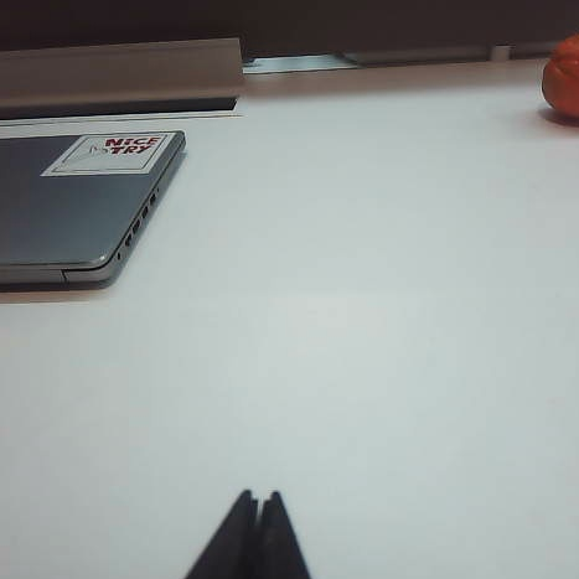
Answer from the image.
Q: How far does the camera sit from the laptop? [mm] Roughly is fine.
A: Approximately 404 mm
